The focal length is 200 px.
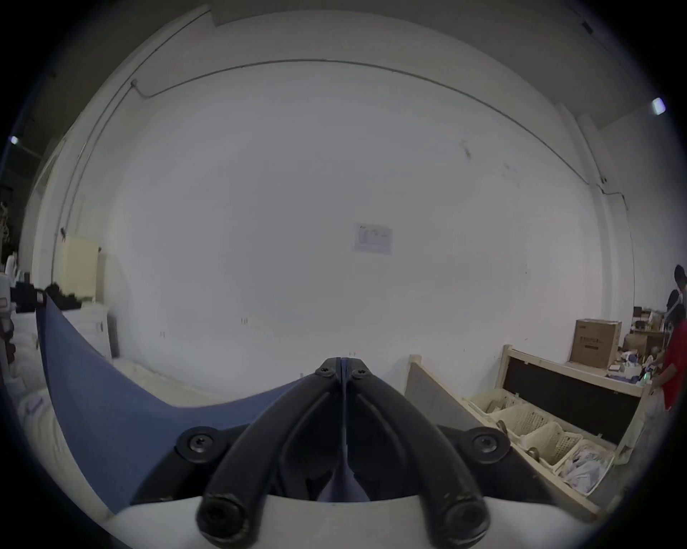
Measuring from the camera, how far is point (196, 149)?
0.99 metres

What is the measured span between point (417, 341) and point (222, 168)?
1.61 meters

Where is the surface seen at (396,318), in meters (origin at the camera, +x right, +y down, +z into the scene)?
(0.303, 0.249, 1.113)

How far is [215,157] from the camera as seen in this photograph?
101.4 centimetres

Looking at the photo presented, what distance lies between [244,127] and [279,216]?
75.6 centimetres

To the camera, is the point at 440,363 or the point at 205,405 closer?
the point at 205,405

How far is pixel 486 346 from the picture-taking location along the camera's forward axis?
118.2 cm

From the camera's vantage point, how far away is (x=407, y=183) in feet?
3.79

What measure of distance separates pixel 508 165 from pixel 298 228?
6.366 ft

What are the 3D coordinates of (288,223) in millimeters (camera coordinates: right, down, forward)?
(-304, -284, 1067)

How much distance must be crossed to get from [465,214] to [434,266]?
0.46 m

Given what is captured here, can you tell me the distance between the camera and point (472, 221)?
1200mm

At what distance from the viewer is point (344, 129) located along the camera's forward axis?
1123mm

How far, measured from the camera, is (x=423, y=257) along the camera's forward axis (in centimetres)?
114.6

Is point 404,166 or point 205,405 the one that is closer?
point 205,405

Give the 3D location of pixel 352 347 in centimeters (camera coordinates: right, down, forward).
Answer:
(4.8, 40.2, 107.7)

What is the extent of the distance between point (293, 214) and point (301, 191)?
0.481 feet

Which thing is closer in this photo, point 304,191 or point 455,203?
point 304,191

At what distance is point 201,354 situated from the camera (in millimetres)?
974

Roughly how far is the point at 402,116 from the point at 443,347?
166.4cm

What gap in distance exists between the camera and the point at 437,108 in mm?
1236
